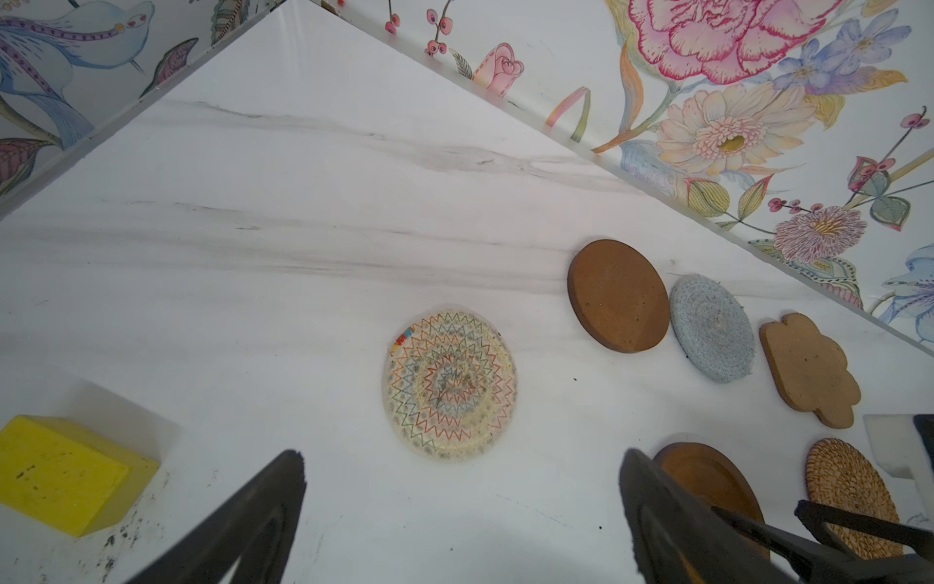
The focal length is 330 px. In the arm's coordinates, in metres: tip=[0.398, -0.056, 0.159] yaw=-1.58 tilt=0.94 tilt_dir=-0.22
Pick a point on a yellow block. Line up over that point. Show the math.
Yellow block: pixel (73, 479)
Going straight down, the gripper lands at: (402, 458)
Offset right in the picture ≈ -0.161 m
Offset up in the picture ≈ -0.006 m
Picture right, in the arm's axes = (cos(yaw), sin(yaw)) = (cos(-1.58), sin(-1.58)) = (-0.009, -1.000)
Picture up, in the arm's axes = (-sin(yaw), cos(yaw)) = (1.000, -0.009)
Move = offset right × picture right + offset up × picture up = -0.161 × (-0.009, -1.000) + (-0.006) × (1.000, -0.009) = (-0.005, 0.161) m
Goal = tip + move = (0.398, -0.056) + (-0.005, 0.161) = (0.393, 0.105) m
Length of the move = √((-0.005)² + 0.161²) = 0.161 m
Already lined up (within 0.02 m)? 0.161 ≥ 0.02, so no
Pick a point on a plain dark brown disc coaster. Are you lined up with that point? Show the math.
Plain dark brown disc coaster: pixel (618, 293)
Going straight down, the gripper lands at: (402, 458)
Offset right in the picture ≈ 0.192 m
Offset up in the picture ≈ 0.132 m
Picture right, in the arm's axes = (cos(yaw), sin(yaw)) = (cos(-1.58), sin(-1.58)) = (-0.009, -1.000)
Picture up, in the arm's axes = (-sin(yaw), cos(yaw)) = (1.000, -0.009)
Move = offset right × picture right + offset up × picture up = 0.192 × (-0.009, -1.000) + 0.132 × (1.000, -0.009) = (0.130, -0.193) m
Goal = tip + move = (0.398, -0.056) + (0.130, -0.193) = (0.528, -0.249) m
Length of the move = √(0.130² + (-0.193)²) = 0.233 m
Lined up (within 0.02 m)? 0.233 ≥ 0.02, so no
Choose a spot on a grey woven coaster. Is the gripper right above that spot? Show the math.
Grey woven coaster: pixel (711, 327)
Going straight down, the gripper lands at: (402, 458)
Offset right in the picture ≈ 0.306 m
Offset up in the picture ≈ 0.111 m
Picture right, in the arm's axes = (cos(yaw), sin(yaw)) = (cos(-1.58), sin(-1.58)) = (-0.009, -1.000)
Picture up, in the arm's axes = (-sin(yaw), cos(yaw)) = (1.000, -0.009)
Move = offset right × picture right + offset up × picture up = 0.306 × (-0.009, -1.000) + 0.111 × (1.000, -0.009) = (0.108, -0.307) m
Goal = tip + move = (0.398, -0.056) + (0.108, -0.307) = (0.506, -0.363) m
Length of the move = √(0.108² + (-0.307)²) = 0.325 m
Lined up (within 0.02 m)? 0.325 ≥ 0.02, so no
